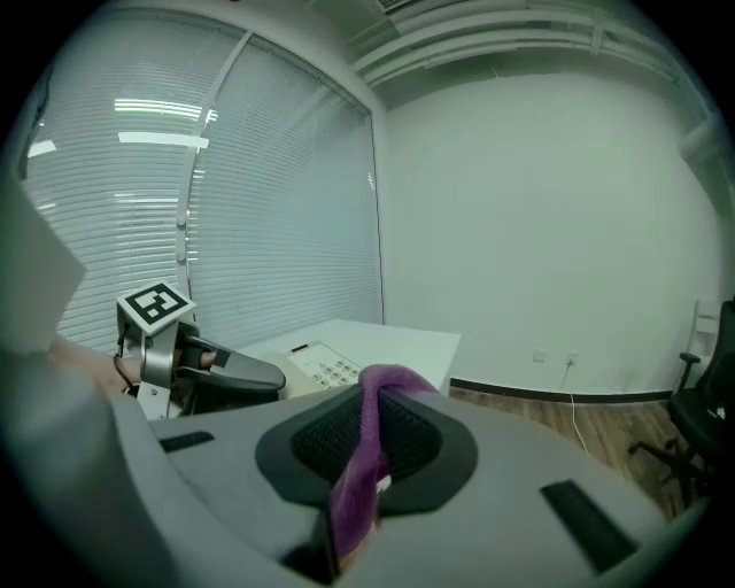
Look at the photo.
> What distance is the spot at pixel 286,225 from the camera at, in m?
0.685 metres
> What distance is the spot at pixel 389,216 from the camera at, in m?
1.296 metres
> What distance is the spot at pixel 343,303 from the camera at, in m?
0.996 metres
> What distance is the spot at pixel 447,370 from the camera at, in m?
0.359 metres
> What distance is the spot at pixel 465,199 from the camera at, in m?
1.030 metres
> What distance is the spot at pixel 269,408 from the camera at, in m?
0.064 metres
